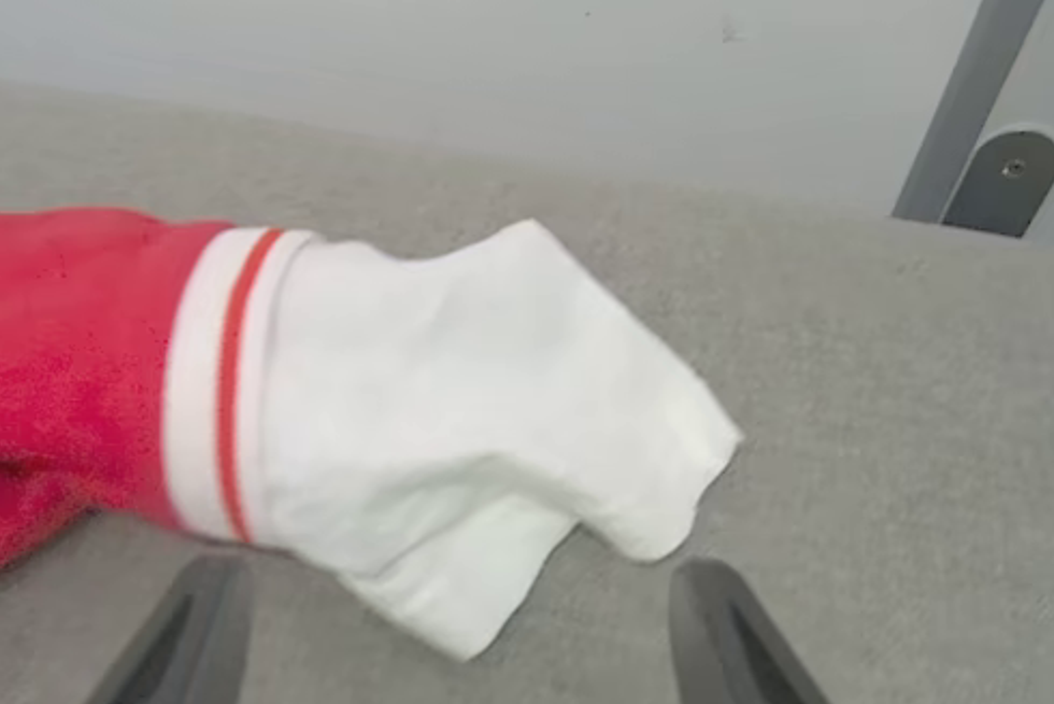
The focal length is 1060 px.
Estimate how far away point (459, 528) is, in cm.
21.0
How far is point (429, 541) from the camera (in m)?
0.207
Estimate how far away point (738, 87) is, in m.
0.500
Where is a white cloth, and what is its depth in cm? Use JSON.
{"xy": [491, 418], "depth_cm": 20.8}
